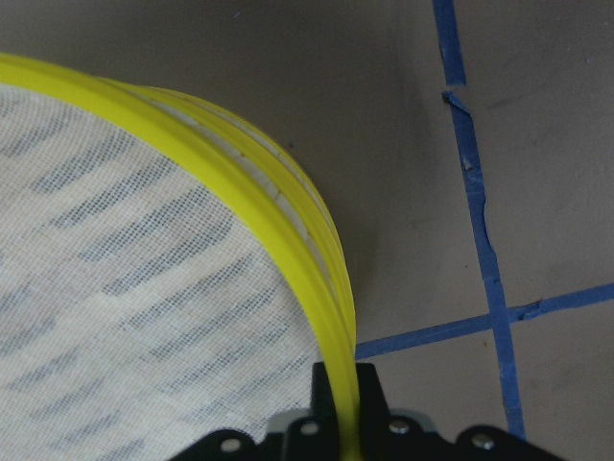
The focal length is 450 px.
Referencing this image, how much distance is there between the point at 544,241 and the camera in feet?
0.810

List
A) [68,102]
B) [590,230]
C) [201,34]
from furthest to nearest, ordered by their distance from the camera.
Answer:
[590,230] > [201,34] > [68,102]

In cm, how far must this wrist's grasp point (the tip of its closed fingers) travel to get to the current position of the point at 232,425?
4.3

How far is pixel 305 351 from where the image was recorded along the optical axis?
15.4 centimetres

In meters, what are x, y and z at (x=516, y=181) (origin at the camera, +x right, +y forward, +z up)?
(0.111, 0.239, 0.027)

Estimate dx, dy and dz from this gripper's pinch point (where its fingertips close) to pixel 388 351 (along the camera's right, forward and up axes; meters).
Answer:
(0.035, 0.104, -0.014)

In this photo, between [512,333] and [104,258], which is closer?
[104,258]

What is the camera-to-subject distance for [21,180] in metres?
0.141

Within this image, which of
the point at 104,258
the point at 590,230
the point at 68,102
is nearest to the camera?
the point at 68,102

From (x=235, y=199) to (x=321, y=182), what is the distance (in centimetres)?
13.4

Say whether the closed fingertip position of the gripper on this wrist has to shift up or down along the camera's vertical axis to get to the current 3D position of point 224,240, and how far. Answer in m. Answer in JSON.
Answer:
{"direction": "up", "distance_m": 0.054}

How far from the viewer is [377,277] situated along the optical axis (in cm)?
25.2

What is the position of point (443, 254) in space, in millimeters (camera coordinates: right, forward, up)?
(75, 249, -14)

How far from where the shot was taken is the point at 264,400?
0.161 metres

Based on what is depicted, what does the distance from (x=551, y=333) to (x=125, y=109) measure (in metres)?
0.257

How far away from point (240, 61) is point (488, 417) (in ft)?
0.826

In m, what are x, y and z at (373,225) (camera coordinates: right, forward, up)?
(0.036, 0.245, 0.003)

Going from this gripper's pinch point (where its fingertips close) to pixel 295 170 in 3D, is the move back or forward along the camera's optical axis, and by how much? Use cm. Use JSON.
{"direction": "forward", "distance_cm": 5.5}

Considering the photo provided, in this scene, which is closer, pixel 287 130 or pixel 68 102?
pixel 68 102

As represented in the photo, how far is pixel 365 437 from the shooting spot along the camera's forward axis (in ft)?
0.380

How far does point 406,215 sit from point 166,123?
16.2cm

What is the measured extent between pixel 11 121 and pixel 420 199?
0.186 metres

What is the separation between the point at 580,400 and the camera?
0.271 metres

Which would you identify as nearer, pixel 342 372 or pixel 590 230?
pixel 342 372

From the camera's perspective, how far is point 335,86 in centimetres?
22.8

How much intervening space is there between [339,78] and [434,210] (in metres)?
0.087

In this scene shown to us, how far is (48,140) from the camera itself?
5.34 inches
